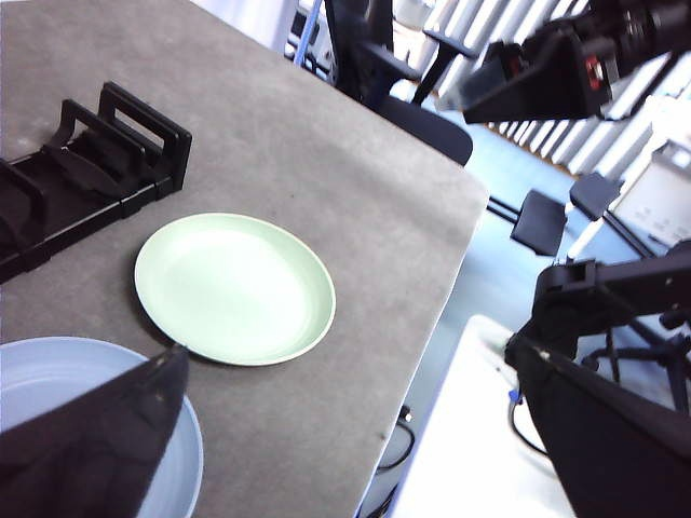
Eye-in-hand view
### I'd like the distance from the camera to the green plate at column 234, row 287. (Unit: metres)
Roughly 0.516 metres

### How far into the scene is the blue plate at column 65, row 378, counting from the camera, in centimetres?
Roughly 38.1 centimetres

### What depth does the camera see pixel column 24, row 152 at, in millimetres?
Roughly 536 millimetres

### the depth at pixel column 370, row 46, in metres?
Roughly 1.389 metres

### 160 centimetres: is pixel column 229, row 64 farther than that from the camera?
No

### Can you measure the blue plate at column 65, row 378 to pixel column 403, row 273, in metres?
Roughly 0.397 metres

